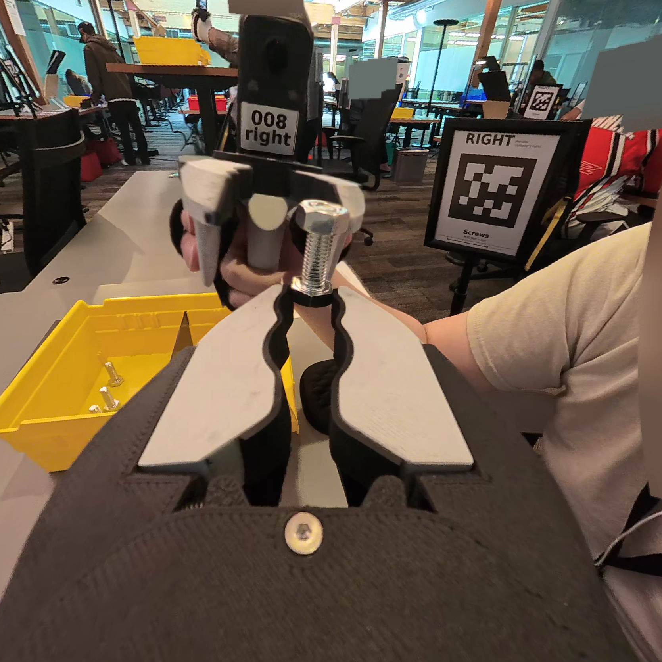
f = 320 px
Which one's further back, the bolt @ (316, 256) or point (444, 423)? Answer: The bolt @ (316, 256)
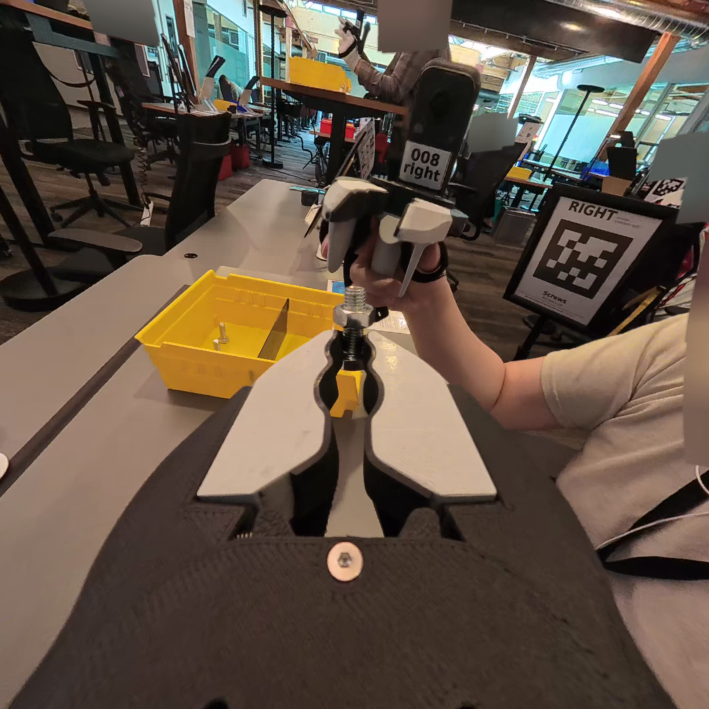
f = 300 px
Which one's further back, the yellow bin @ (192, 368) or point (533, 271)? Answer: Point (533, 271)
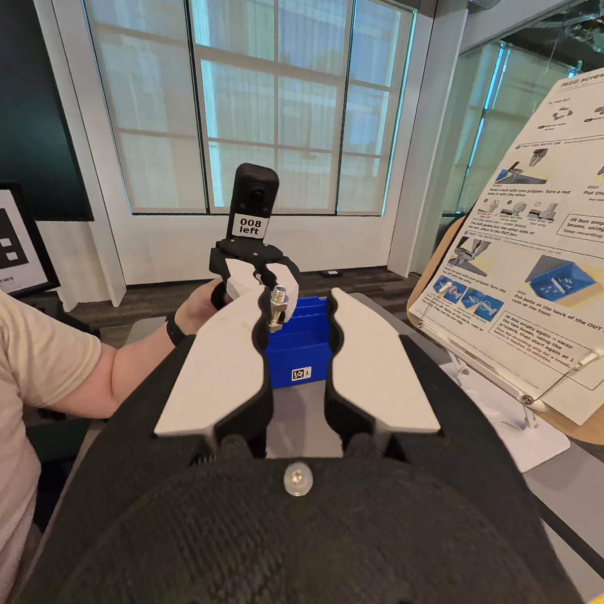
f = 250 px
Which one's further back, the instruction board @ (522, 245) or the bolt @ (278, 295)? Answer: The instruction board
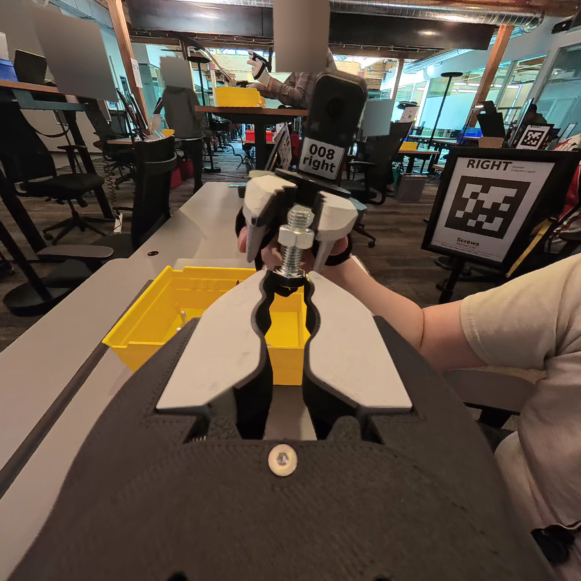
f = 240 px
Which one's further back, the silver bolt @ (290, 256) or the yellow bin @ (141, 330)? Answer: The yellow bin
